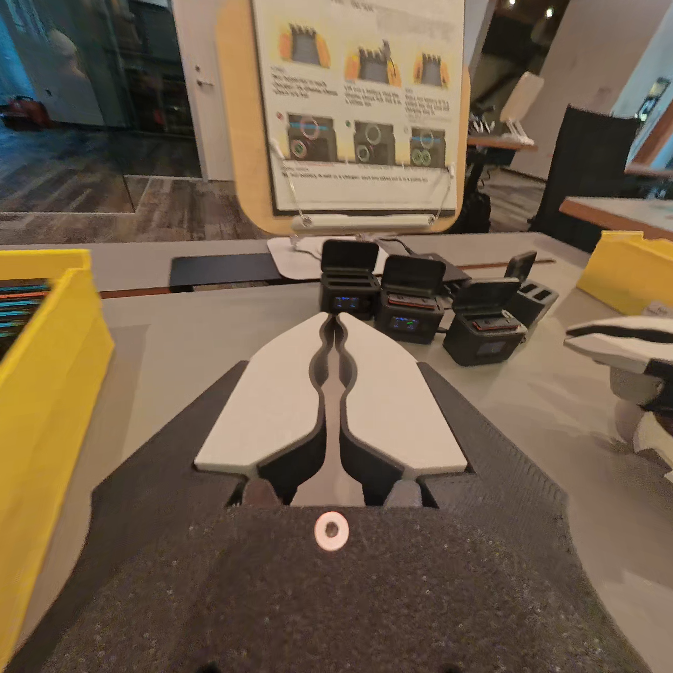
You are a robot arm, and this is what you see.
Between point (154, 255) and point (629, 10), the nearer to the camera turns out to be point (154, 255).
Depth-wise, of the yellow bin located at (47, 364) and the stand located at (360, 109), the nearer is the yellow bin.
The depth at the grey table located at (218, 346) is 31.8 cm.
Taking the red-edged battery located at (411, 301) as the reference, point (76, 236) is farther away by 157.6 cm.
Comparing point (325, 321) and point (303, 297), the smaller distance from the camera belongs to point (325, 321).
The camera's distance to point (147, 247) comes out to 47.7 cm.
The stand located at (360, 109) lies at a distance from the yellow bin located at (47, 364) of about 41.4 cm.
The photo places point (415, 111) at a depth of 38.5 cm.
